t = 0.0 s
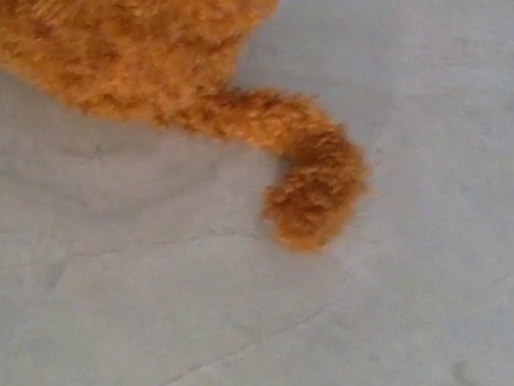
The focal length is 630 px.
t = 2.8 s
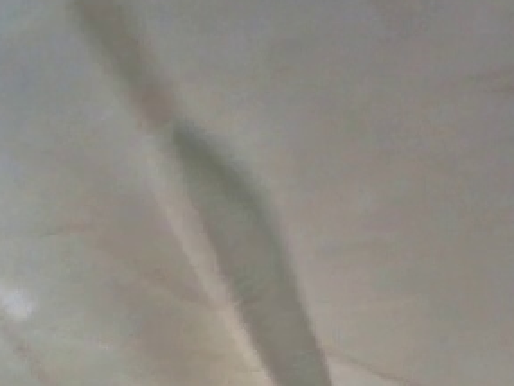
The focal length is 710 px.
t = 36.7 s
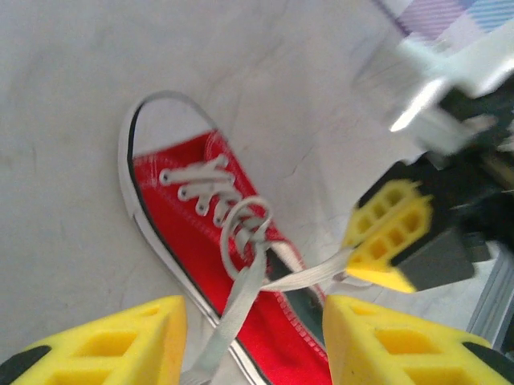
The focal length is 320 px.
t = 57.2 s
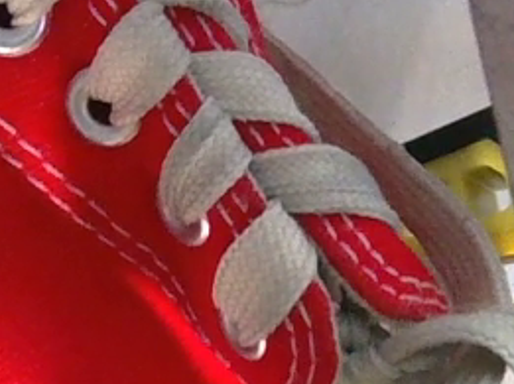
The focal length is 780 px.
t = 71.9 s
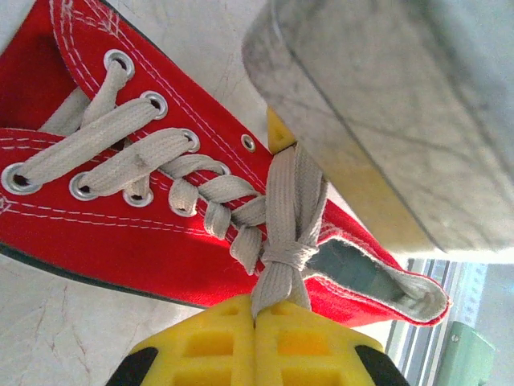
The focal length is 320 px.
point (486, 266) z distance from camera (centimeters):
36
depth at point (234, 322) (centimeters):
7
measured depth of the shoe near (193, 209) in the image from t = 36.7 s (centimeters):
22
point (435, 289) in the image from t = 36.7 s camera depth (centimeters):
33
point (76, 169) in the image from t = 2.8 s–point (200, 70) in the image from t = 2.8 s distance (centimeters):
2
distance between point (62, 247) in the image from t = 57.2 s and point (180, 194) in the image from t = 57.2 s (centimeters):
2
